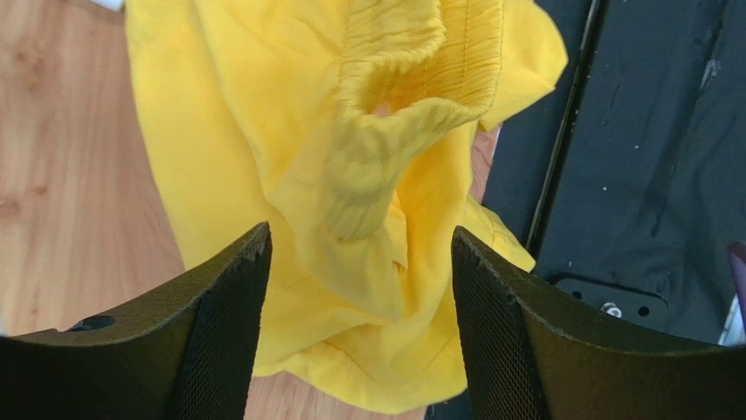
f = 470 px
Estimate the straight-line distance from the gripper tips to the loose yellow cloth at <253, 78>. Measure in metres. ~0.100 meters
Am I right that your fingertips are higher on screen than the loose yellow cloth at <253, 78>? no
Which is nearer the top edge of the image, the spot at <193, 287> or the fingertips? the fingertips
